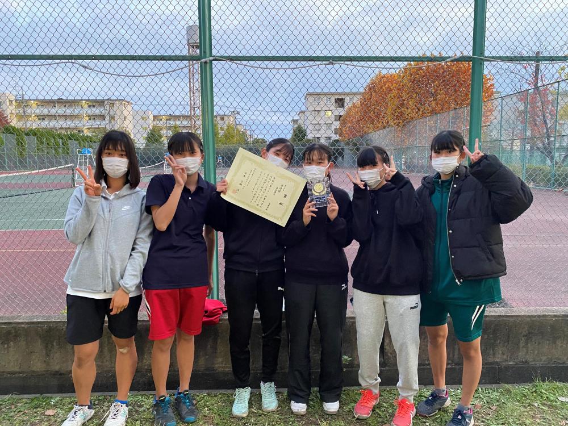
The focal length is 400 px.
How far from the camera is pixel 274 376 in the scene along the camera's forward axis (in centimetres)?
318

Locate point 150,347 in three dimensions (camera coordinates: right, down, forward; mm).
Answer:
(-1056, 1060, 3188)

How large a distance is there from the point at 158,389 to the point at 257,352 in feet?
2.68

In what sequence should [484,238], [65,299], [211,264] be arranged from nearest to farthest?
[484,238], [211,264], [65,299]

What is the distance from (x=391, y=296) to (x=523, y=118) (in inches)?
219

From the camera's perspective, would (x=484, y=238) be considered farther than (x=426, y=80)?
No

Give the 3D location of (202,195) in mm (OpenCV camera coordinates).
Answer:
(-557, -122, 2758)

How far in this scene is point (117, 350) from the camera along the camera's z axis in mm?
2713

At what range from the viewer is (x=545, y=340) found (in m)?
3.28

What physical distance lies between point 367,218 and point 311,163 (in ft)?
1.70

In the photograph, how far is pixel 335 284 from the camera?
2.74 m

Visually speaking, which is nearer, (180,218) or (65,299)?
(180,218)

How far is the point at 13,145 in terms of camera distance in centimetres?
343

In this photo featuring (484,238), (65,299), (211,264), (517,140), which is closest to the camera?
(484,238)

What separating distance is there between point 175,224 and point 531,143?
9223 mm

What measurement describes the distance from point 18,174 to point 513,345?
4.64 meters

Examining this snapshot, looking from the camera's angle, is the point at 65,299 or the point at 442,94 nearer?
the point at 442,94

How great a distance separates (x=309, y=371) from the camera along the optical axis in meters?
2.93

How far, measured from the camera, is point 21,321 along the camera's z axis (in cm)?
314

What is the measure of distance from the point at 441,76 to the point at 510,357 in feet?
7.93

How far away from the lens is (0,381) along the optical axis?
3137 millimetres

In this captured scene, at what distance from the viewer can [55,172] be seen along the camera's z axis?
4074 millimetres

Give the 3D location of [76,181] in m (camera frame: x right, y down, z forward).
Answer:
(-1.53, -0.23, 2.97)
